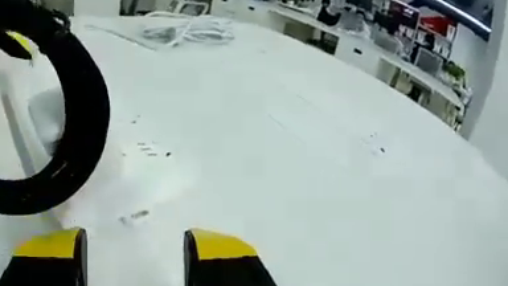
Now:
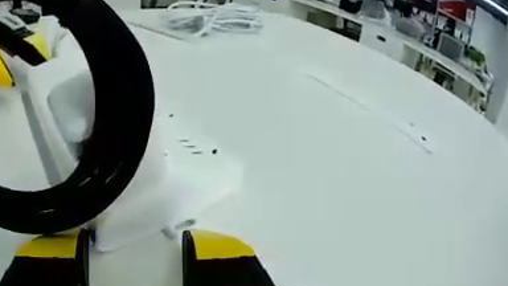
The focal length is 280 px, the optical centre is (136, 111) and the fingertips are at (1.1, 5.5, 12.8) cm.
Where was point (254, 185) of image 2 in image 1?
[204, 184]
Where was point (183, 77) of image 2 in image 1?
[150, 84]
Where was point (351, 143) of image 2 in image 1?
[305, 153]
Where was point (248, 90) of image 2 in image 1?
[209, 100]
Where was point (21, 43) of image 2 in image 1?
[5, 37]
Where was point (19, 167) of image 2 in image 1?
[1, 158]
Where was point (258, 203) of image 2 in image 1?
[206, 199]
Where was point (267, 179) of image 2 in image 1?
[217, 179]
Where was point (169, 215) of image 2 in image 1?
[125, 206]
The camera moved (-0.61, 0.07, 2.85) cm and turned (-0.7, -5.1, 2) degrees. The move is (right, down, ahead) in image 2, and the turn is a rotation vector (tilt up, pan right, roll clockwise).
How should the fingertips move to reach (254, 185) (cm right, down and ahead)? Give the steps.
Same point in image 1: (204, 184)
Lens distortion: too large to triangulate
Depth by eye ~ 16.7 cm
Right of the camera ~ 7.7 cm
Down from the camera ~ 4.8 cm
From the fingertips = (right, down, depth) - fingertips = (7.7, 4.8, 16.7) - (1.1, 5.5, 12.8) = (6.6, -0.7, 3.9) cm
Between the fingers? no
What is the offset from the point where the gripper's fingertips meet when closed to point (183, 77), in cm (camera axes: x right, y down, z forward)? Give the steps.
Same point in image 1: (150, 84)
Lens distortion: small
Without the rotation = (150, 84) rotated by (0.7, 5.1, -2) degrees = (174, 79)
Disparity in x = 174 - 183 = -9 px, too small to triangulate
Depth by eye ~ 32.3 cm
Right of the camera = (x - centre x) * depth / focal length = (183 - 136) * 32.3 / 280 = 5.4 cm
Down from the camera = (y - centre y) * depth / focal length = (77 - 111) * 32.3 / 280 = -3.9 cm
From the fingertips = (right, down, depth) - fingertips = (5.4, -3.9, 32.3) - (1.1, 5.5, 12.8) = (4.3, -9.4, 19.5) cm
Between the fingers? no
